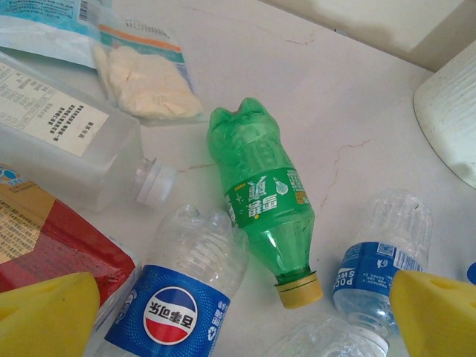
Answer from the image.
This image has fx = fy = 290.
Prompt: With x counting up from the image's left edge, would assigning the green bottle near column 268, row 204's x to the white cap near column 156, row 189 by mistake give an x that is too large or too small?
Response: Too large.

Prompt: In a swap of the green bottle near column 268, row 204 and the white cap near column 156, row 189, is the green bottle near column 268, row 204's trip across the image toward the left or right?
Response: Left.

